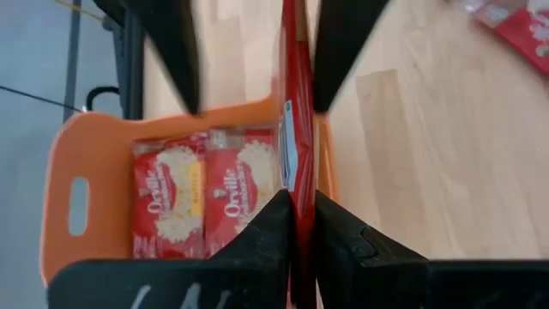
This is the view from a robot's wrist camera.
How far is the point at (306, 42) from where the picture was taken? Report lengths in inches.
3.4 in
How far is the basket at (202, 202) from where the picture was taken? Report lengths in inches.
12.5 in
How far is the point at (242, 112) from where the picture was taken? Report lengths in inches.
11.6 in
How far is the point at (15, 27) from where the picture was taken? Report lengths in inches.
74.8 in
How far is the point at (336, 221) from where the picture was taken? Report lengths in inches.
3.0 in
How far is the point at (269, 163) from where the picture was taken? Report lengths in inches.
12.0 in
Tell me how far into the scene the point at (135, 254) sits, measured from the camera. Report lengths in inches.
12.5 in
